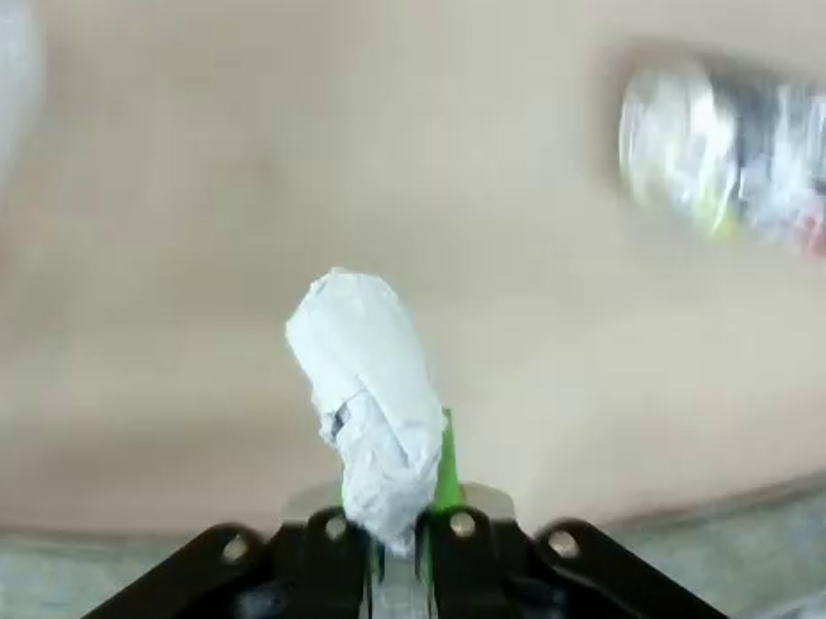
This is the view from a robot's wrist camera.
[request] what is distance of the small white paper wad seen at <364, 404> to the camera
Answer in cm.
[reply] 11.8 cm
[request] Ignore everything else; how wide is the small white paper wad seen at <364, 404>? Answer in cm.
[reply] 2.3 cm
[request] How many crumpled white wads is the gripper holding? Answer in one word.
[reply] One
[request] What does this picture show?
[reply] A black gripper holds a crumpled white wad above a blurry beige surface, with a shiny, multicoloured item lying off to one side.
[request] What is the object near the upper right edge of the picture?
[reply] A blurry, shiny, multicoloured can or wrapper
